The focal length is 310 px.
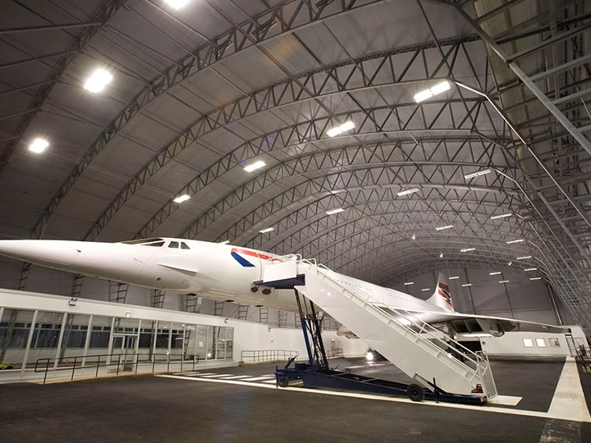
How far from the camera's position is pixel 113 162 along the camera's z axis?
54.9ft

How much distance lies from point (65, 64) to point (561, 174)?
16852 millimetres

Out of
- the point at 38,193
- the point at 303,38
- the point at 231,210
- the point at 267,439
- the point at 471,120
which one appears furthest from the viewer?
the point at 231,210

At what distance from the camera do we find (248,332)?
2576 centimetres

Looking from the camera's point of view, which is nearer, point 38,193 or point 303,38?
point 303,38

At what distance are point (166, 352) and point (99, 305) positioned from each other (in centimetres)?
518

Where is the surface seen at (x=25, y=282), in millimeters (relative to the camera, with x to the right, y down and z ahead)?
(-16554, 3733, 18185)

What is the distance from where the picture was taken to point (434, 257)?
43581 millimetres

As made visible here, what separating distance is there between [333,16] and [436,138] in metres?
9.79

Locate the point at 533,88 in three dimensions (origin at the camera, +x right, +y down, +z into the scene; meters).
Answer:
(3.30, -1.86, 4.55)

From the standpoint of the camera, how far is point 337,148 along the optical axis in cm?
1854

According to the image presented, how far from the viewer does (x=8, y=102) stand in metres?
13.0

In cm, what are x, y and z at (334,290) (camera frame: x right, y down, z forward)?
(107, 193, 889)

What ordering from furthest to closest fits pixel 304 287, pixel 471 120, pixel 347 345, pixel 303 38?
pixel 347 345
pixel 471 120
pixel 303 38
pixel 304 287

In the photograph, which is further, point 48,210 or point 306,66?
point 48,210

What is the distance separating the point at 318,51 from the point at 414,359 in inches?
437

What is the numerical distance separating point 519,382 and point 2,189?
25434mm

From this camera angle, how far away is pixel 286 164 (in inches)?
801

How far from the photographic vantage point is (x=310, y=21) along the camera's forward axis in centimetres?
939

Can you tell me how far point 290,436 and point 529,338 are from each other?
118 ft

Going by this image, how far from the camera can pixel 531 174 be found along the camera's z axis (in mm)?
9268

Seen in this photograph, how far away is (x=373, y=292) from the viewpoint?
46.1 feet

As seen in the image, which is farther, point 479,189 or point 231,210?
point 231,210
